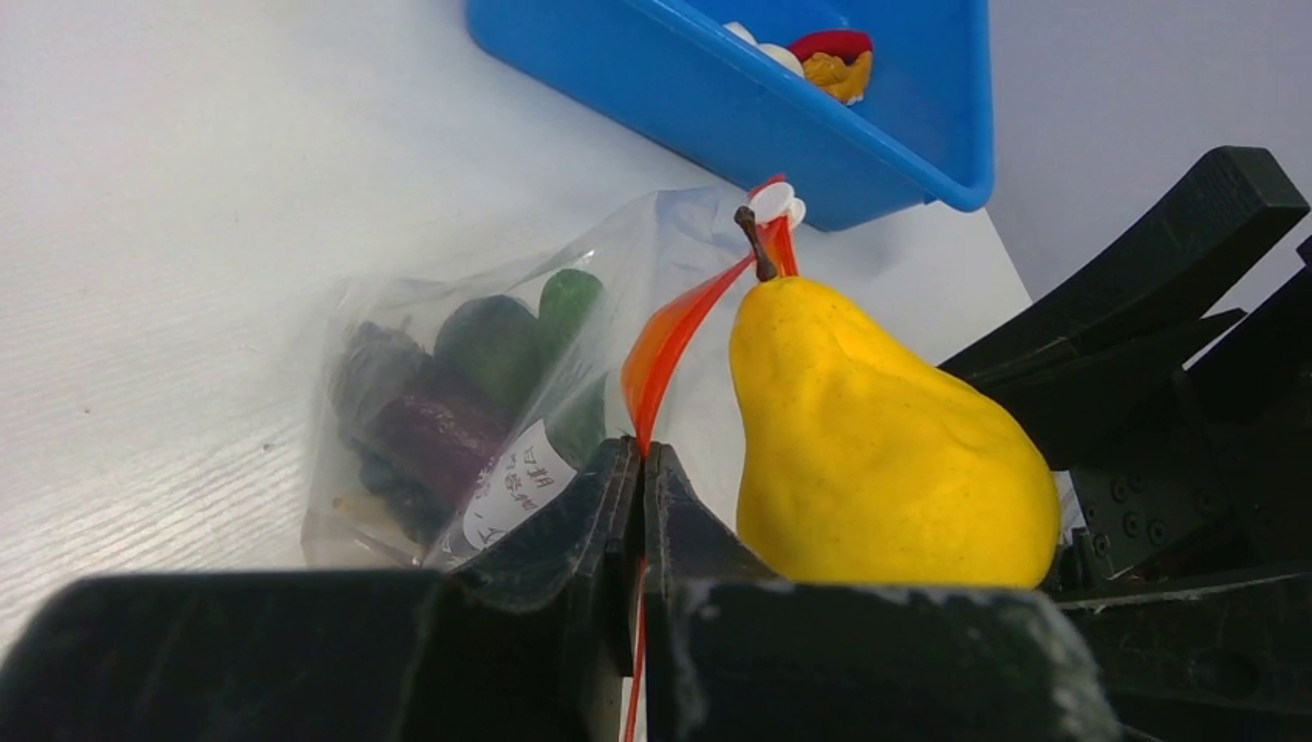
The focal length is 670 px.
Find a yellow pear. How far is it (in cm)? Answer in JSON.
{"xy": [899, 490], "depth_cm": 13.4}
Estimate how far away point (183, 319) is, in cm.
31.0
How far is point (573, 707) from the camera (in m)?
0.06
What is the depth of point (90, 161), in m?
0.31
